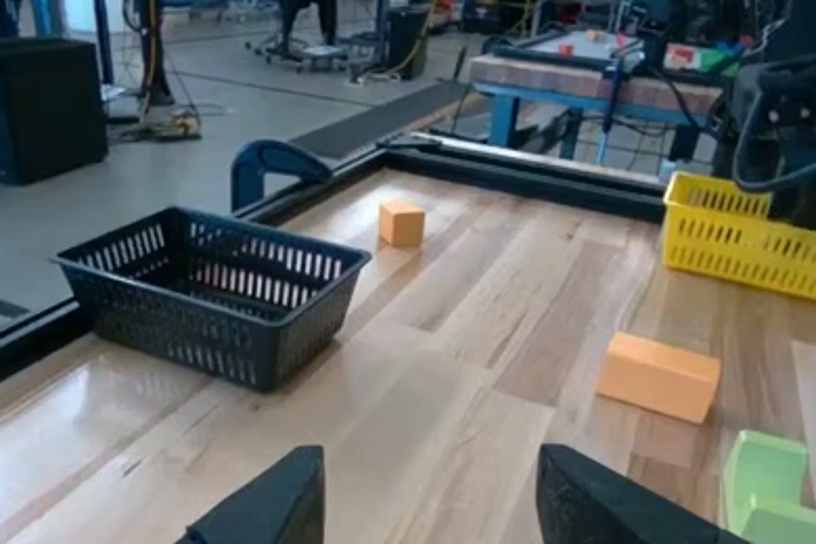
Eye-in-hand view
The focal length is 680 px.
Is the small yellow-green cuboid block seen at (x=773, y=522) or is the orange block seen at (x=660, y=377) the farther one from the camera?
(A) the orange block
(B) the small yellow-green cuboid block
(A)

